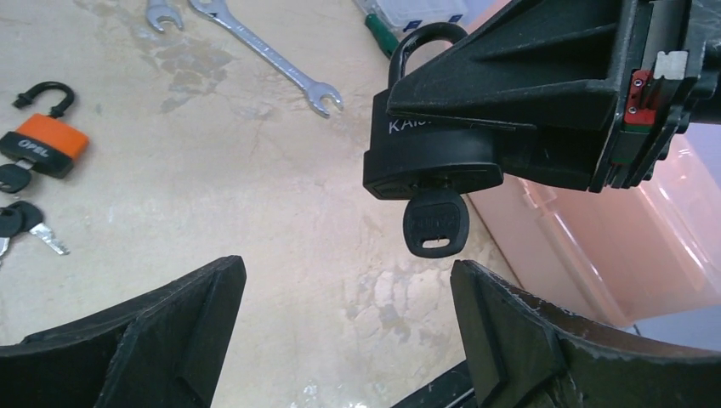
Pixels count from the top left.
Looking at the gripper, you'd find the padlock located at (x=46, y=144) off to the left in this shot.
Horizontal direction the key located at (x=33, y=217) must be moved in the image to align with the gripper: right.
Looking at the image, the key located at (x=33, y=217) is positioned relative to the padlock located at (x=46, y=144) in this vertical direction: down.
